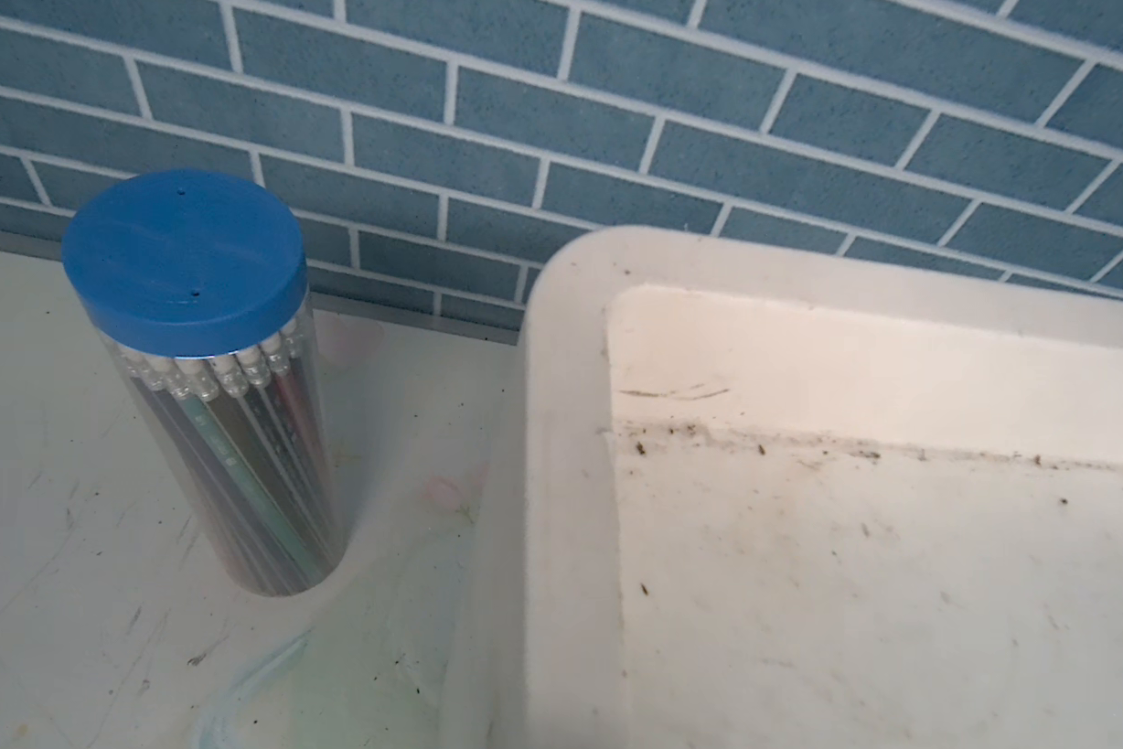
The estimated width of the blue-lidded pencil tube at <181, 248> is 0.067 metres.
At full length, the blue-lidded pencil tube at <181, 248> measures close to 0.194 metres.
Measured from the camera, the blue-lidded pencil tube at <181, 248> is 0.193 metres away.
